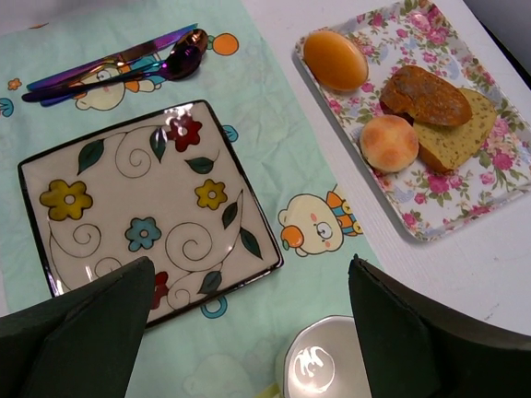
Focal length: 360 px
Please say if the floral tray at pixel (154, 186) is on the left or right of the tool. left
How far do I shift left or right to line up with the bread at pixel (415, 92)? Report lengths in mm. No need to be exact. Don't use digits. right one hundred seventy-two millimetres
Camera-to-bread at pixel (415, 92) range? Report lengths in mm. No need to be exact. Don't use digits. four hundred three millimetres
